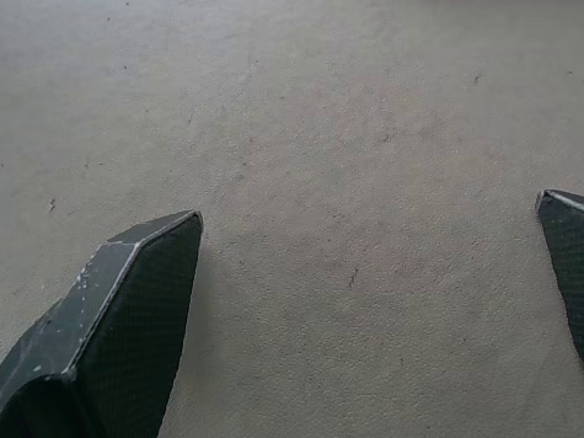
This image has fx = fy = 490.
Of point (455, 180) and point (369, 67), the more remote from the camera is point (369, 67).
Of point (347, 231) and point (3, 145), the more remote from the camera is point (3, 145).
Of point (199, 313) and point (36, 191), the more remote from the camera is point (36, 191).
The picture puts point (307, 255) at a depth of 103 millimeters.
The direct distance between point (3, 145) and point (455, 180) works out to 115 millimeters.
Point (347, 231) lies at a distance from point (307, 255) of about 10 millimeters.
Taking depth into account, point (369, 67) and point (199, 313) are 75 millimeters apart.
